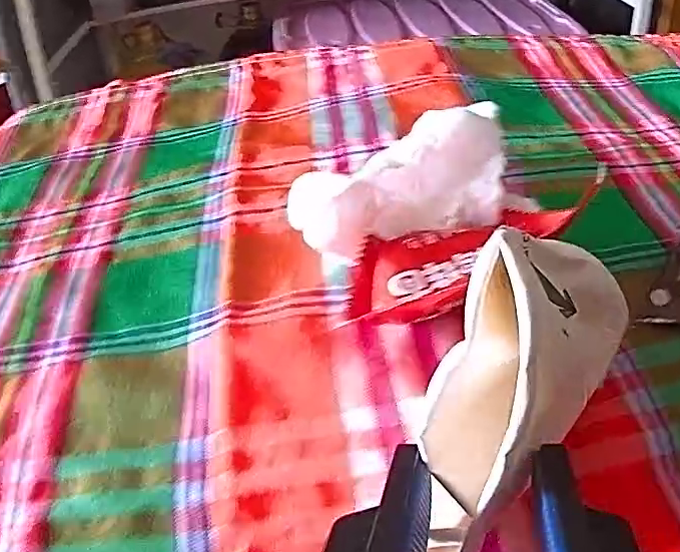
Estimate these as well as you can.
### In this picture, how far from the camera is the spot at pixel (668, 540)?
Roughly 5.3 in from the viewpoint.

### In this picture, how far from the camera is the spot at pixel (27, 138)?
Roughly 14.4 in from the viewpoint.

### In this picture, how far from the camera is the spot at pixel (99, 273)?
Roughly 9.9 in from the viewpoint.

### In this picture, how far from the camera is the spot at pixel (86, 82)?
Roughly 43.6 in from the viewpoint.

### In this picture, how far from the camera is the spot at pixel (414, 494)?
Roughly 3.8 in from the viewpoint.

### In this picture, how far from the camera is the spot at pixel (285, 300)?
Roughly 8.8 in from the viewpoint.

